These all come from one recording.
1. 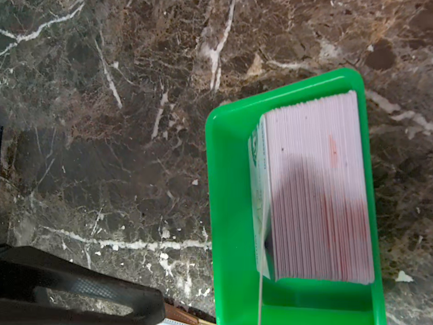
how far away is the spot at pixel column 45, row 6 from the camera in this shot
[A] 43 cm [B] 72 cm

[A] 43 cm

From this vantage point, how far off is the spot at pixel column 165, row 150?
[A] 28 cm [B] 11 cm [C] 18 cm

[A] 28 cm

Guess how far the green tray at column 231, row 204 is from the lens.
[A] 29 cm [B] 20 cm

[B] 20 cm

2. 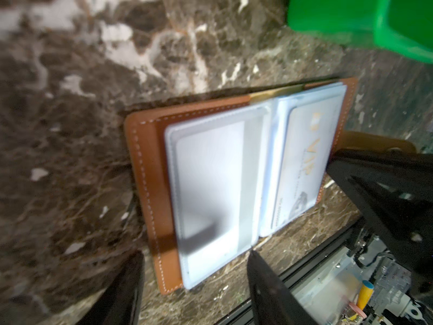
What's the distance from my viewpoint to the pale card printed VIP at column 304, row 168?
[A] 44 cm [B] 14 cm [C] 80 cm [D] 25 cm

[B] 14 cm

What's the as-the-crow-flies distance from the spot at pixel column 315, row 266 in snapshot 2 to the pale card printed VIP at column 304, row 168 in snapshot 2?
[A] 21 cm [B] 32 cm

[A] 21 cm

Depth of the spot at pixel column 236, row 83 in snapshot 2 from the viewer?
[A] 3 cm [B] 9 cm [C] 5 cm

[B] 9 cm

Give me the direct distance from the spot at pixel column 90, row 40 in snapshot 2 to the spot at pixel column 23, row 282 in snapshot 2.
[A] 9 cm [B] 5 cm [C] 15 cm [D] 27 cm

[A] 9 cm

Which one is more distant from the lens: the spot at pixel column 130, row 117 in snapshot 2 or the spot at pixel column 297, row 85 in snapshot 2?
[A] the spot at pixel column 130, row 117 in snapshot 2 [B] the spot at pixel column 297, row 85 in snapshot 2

[B] the spot at pixel column 297, row 85 in snapshot 2

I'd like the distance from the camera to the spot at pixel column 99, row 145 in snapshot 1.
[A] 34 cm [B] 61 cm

[A] 34 cm

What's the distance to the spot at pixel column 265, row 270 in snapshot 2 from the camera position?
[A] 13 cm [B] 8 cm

[B] 8 cm

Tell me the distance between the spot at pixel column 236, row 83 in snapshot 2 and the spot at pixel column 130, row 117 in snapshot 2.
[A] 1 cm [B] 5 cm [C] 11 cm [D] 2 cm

[B] 5 cm

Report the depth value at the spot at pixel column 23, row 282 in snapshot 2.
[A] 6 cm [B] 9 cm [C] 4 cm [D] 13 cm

[A] 6 cm

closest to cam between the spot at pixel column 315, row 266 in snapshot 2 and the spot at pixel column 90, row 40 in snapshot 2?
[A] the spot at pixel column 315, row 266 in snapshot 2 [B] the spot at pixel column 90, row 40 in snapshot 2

[B] the spot at pixel column 90, row 40 in snapshot 2

